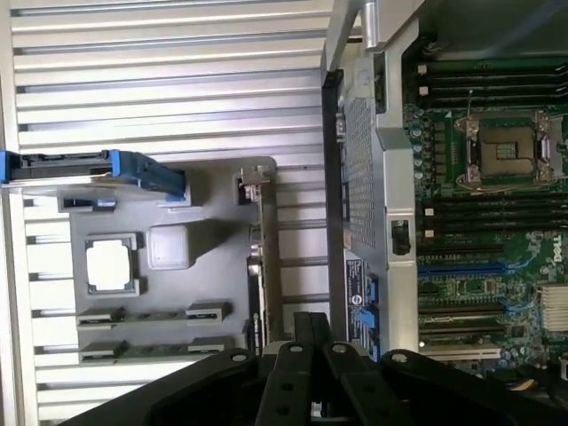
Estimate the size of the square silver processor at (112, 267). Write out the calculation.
Physical size ≈ 6.4 cm
Endpoints: (111, 233), (113, 296)
Apparent size = √((113 - 111)² + (296 - 233)²) = 63 px
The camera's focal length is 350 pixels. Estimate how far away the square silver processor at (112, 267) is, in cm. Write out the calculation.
Depth = focal length · physical size / apparent size = 350 · 6.4 / 63 = 35.6 cm
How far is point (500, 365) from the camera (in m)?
0.344
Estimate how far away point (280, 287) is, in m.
0.368
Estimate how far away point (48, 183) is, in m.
0.218
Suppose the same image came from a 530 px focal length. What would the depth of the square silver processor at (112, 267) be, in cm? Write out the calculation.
Depth = focal length · physical size / apparent size = 530 · 6.4 / 63 = 53.8 cm
